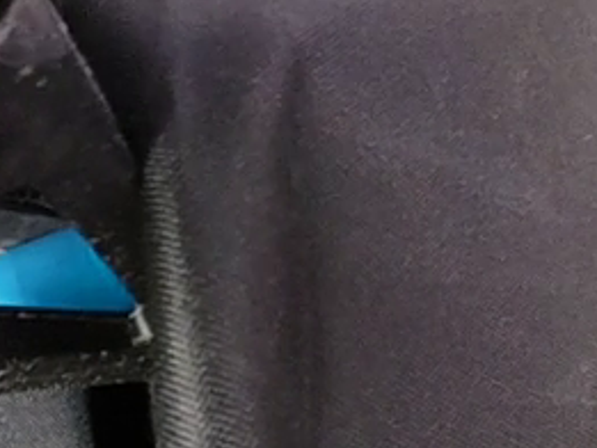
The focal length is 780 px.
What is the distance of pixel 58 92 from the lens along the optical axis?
71 mm

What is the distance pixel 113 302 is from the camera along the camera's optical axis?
0.423 feet

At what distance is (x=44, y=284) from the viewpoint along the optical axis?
12.9 cm

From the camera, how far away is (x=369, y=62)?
0.164m

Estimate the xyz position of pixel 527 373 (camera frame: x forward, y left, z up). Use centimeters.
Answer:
(16.1, -4.9, -3.2)

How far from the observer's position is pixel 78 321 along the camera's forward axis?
120 millimetres

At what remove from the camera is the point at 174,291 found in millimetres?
112

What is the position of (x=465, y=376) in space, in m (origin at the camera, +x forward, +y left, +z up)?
(0.154, -0.034, -0.030)

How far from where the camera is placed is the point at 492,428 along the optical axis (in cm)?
15.2

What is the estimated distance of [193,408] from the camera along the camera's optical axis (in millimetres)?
104

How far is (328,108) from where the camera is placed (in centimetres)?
15.4
